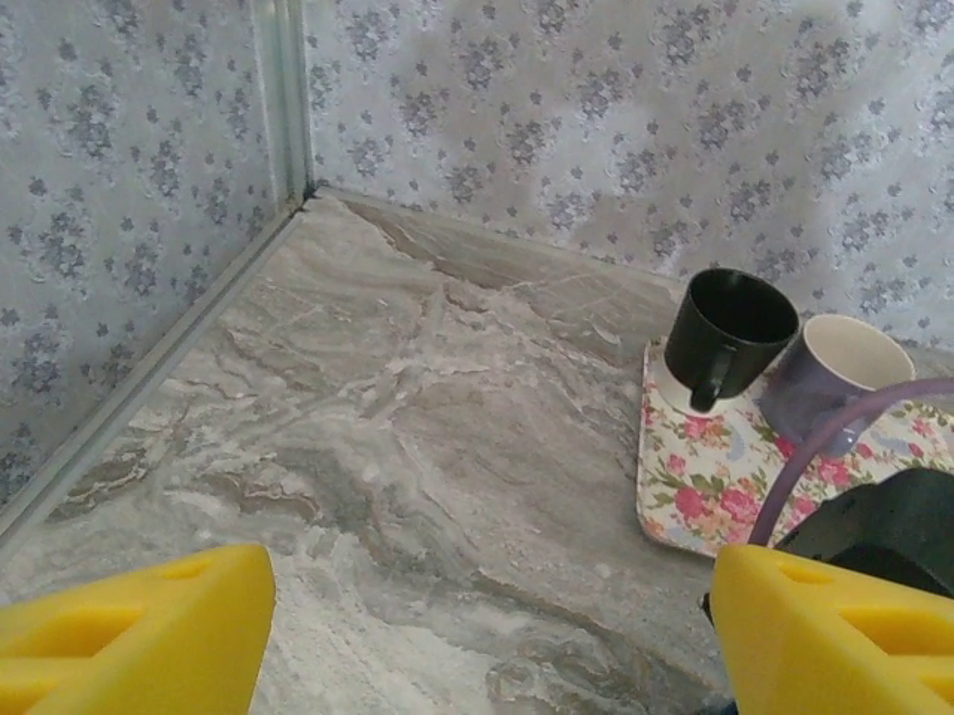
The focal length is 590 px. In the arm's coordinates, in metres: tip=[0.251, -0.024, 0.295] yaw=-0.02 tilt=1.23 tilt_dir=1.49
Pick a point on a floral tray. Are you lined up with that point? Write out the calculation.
Floral tray: pixel (707, 472)
Spot straight below the gripper: below the image
Offset right in the image ~ 0.218 m
Offset up in the image ~ 0.220 m
Image right, in the arm's axes = (cos(yaw), sin(yaw)) = (cos(-0.02), sin(-0.02)) = (1.000, -0.020)
Image up, in the arm's axes = (-sin(yaw), cos(yaw)) = (0.020, 1.000)
Move = offset right * image right + offset up * image up = 0.218 * (1.000, -0.020) + 0.220 * (0.020, 1.000) = (0.222, 0.216) m
New position = tip + move = (0.251, -0.024) + (0.222, 0.216) = (0.473, 0.192) m
Length of the move = sqrt(0.222**2 + 0.216**2) = 0.310 m
Lined up (within 0.02 m)? 0.310 >= 0.02, so no
